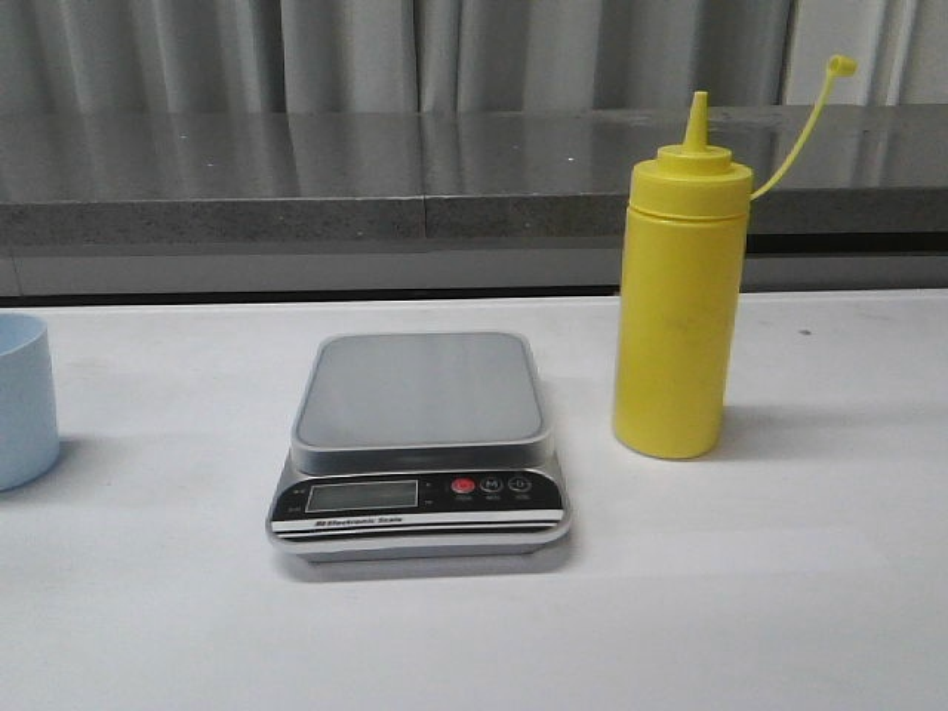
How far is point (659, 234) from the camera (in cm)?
37.8
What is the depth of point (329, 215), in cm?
62.9
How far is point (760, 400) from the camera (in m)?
0.483
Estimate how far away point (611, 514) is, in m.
0.378
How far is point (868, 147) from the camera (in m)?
1.219
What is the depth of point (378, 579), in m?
0.336
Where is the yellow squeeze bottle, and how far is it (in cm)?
(689, 208), 36.8 cm
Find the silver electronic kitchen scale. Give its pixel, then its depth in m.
(419, 467), 0.378 m
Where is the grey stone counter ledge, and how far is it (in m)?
(856, 175), 1.230 m
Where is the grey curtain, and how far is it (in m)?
(58, 57), 1.260 m
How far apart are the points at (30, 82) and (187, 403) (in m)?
1.043
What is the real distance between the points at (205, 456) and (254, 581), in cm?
12.0
